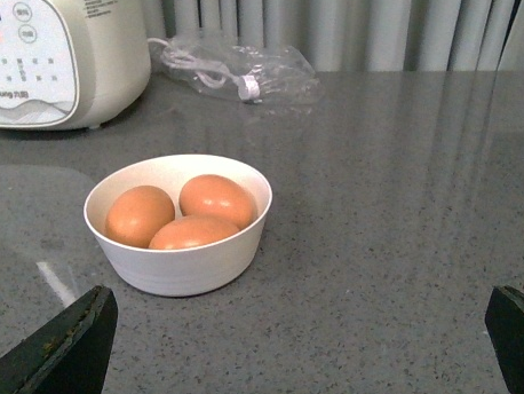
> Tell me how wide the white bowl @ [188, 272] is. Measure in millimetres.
The white bowl @ [188, 272]: about 104 millimetres.
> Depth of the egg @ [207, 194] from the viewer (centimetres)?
About 30.7 centimetres from the camera.
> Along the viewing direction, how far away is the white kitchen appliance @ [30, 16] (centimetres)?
It's about 40.7 centimetres away.
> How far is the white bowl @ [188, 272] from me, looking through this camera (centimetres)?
Roughly 25.5 centimetres.
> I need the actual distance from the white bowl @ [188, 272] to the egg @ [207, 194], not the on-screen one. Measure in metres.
My estimate is 0.068 metres.
